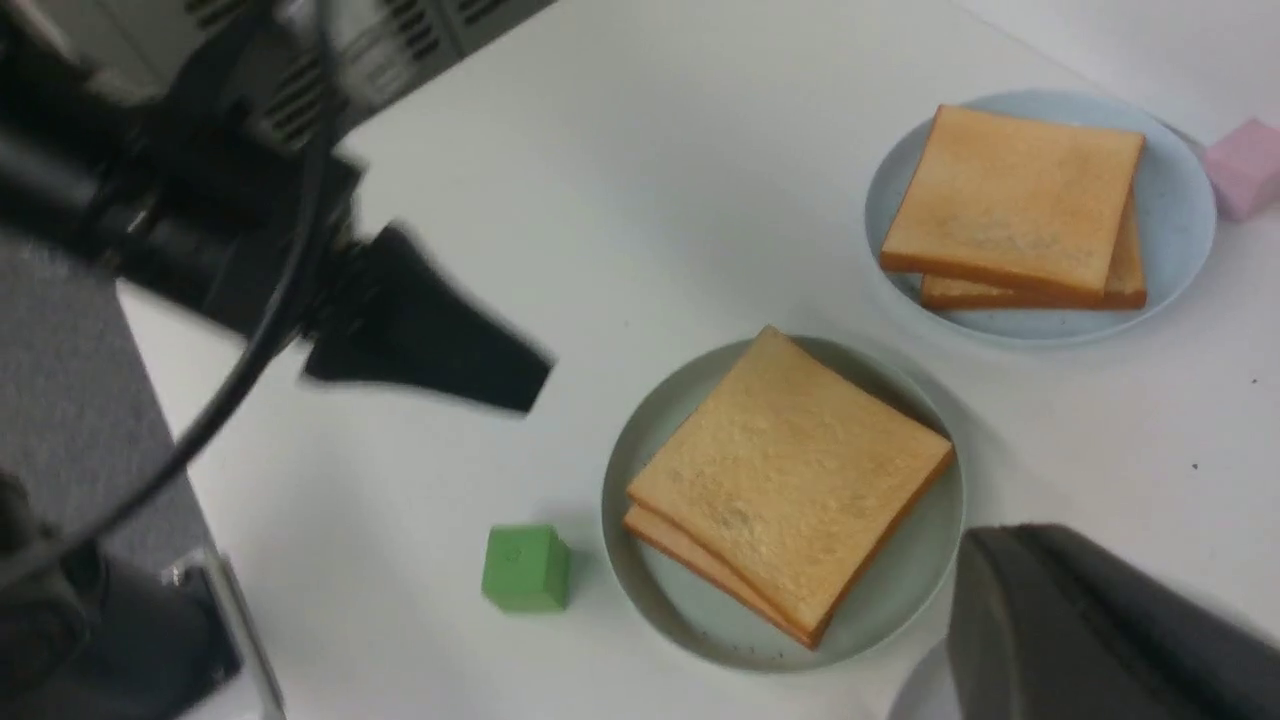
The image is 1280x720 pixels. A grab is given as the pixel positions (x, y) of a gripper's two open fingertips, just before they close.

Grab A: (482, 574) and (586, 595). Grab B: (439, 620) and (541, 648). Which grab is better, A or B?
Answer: A

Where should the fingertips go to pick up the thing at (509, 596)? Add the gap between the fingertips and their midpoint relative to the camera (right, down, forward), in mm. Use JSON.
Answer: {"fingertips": [[513, 518], [527, 646]], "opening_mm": 73, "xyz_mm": [-74, 109, 487]}

